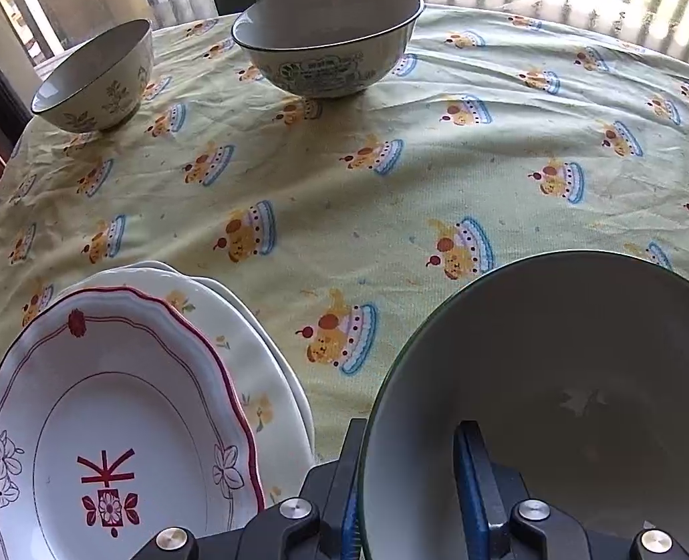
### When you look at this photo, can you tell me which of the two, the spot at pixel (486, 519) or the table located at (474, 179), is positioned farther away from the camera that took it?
The table located at (474, 179).

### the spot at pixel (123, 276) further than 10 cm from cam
Yes.

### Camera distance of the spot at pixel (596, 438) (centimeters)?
10.3 cm.

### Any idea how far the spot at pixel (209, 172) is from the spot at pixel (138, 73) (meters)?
0.130 m.

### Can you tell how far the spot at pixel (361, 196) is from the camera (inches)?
9.1 in.

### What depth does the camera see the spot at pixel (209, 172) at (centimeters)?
26.5 cm.

